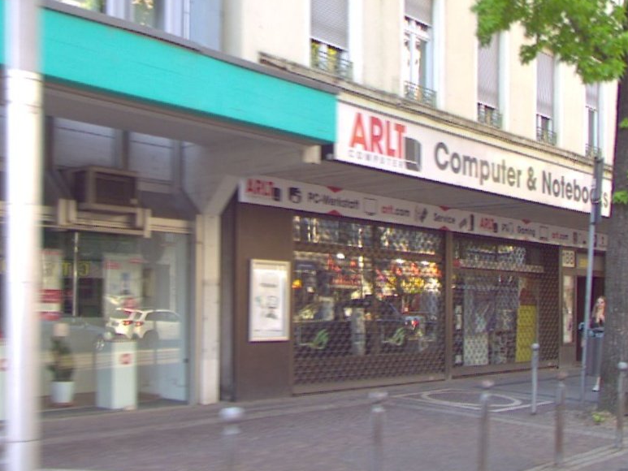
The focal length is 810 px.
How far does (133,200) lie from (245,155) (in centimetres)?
161

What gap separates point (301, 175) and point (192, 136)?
214 cm

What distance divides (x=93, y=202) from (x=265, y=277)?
318 centimetres

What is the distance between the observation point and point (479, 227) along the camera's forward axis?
54.3 feet

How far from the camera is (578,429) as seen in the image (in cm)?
997

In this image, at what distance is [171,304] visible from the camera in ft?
38.1

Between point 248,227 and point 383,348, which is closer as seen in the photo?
point 248,227

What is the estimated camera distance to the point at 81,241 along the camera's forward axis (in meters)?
13.9

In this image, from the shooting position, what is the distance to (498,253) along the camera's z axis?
17.3 m

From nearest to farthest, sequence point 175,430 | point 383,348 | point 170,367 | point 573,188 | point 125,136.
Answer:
point 175,430
point 125,136
point 170,367
point 383,348
point 573,188

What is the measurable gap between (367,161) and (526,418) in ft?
12.6

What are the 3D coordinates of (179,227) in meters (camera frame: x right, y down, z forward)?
(-1.87, -0.10, 11.10)

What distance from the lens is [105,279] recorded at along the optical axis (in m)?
10.4

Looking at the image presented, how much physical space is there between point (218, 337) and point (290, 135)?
10.8 ft

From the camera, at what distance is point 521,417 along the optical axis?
1075 cm

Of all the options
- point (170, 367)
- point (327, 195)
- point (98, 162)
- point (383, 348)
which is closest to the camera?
point (98, 162)

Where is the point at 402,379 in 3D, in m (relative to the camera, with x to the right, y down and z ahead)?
(1.55, 2.47, 14.41)

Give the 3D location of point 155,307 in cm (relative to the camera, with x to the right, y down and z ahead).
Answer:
(-238, 103, 1182)

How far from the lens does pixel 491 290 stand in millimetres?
17683

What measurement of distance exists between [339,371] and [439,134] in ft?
12.9

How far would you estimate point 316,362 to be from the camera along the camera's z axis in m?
12.8

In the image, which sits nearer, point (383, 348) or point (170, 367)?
point (170, 367)
